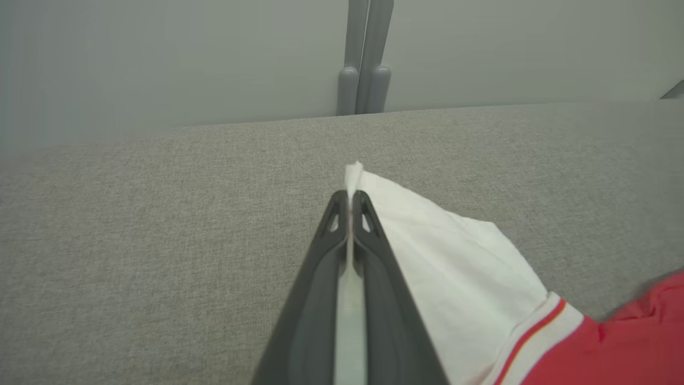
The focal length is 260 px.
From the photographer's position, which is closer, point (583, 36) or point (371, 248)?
point (371, 248)

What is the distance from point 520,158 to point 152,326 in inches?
10.99

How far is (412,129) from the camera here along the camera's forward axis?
0.753ft

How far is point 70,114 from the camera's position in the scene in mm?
468

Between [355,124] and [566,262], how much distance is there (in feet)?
0.596

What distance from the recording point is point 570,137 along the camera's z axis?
0.786ft

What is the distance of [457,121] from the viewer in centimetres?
24.2

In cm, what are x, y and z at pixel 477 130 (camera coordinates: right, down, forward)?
(12.4, -4.9, 23.5)

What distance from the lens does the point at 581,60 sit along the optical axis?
53.7 cm

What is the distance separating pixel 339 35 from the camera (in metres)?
0.437

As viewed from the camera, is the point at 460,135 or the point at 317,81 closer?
the point at 460,135

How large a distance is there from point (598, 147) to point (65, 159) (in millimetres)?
460

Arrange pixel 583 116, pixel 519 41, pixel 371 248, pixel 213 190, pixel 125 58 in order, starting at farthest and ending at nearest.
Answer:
pixel 519 41 > pixel 125 58 > pixel 583 116 > pixel 213 190 > pixel 371 248

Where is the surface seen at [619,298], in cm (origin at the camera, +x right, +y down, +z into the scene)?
(17.3, 7.1, 15.1)

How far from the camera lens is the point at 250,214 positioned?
168mm

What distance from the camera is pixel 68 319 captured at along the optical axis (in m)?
0.128

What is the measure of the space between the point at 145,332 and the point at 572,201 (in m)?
0.289

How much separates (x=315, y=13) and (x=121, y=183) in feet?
1.204

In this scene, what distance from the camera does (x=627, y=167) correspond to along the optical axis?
22.0cm

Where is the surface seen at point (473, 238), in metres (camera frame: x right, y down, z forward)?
(0.080, 0.033, 0.156)

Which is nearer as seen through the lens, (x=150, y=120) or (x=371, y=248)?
(x=371, y=248)

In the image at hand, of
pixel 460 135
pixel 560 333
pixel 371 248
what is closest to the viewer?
pixel 371 248

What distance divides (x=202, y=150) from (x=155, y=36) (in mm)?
329
